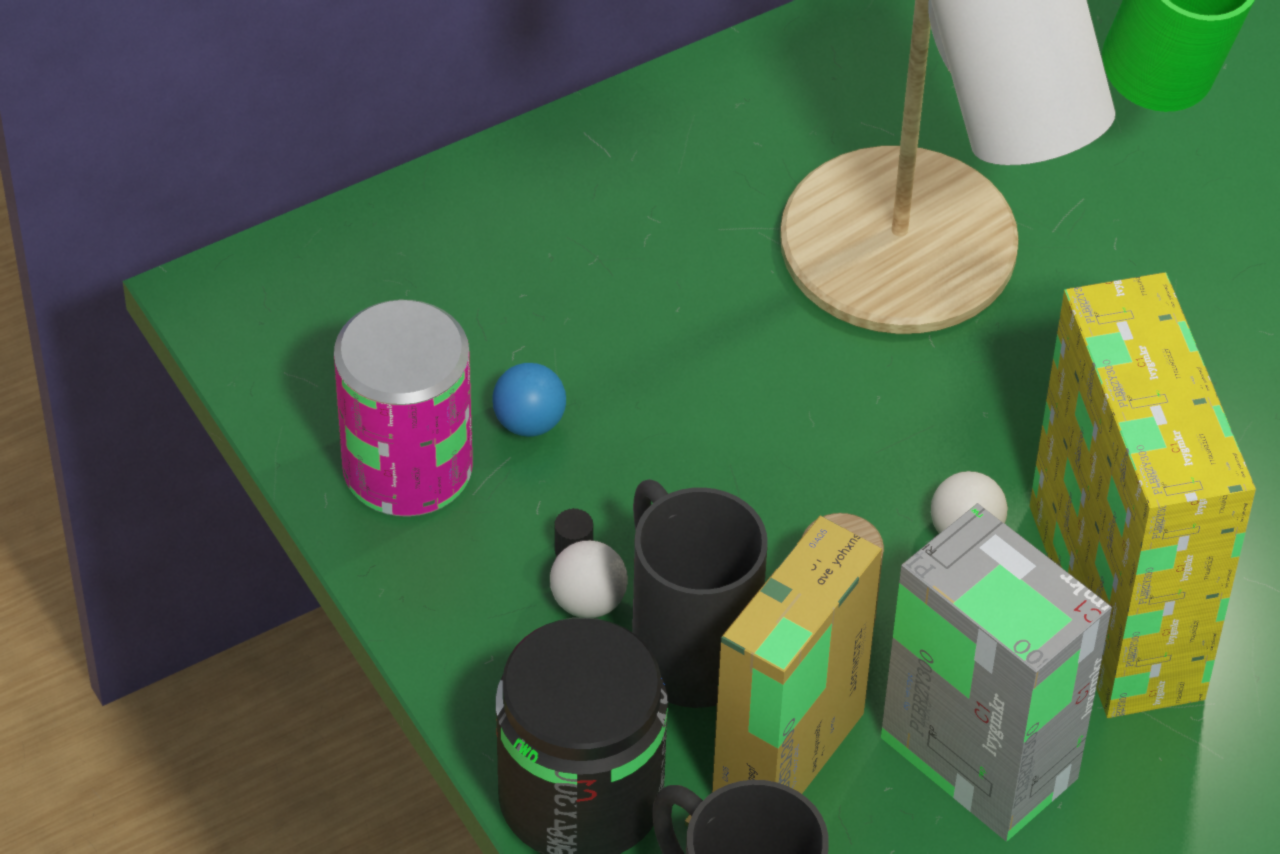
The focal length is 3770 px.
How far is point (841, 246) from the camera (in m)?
2.245
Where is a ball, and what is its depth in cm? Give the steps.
Position in the image: (529, 399)
Endpoints: (503, 374), (555, 425)
Size in pixels = sqrt((555 - 503)^2 + (425 - 374)^2) = 73 px
Real size: about 4.2 cm
Depth = focal length * real size / size in pixels = 3770 * 4.2 / 73 = 216.9 cm
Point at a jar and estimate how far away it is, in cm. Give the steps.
Position in the image: (580, 738)
Endpoints: (497, 735), (665, 735)
Size in pixels = 665 - 497 = 168 px
Real size: about 8.6 cm
Depth = focal length * real size / size in pixels = 3770 * 8.6 / 168 = 193.0 cm
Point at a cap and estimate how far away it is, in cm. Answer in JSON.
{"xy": [572, 528], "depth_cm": 210.0}
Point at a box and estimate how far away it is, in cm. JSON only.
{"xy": [993, 670], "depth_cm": 191.1}
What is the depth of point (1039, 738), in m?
1.945
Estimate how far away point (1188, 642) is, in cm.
201.4
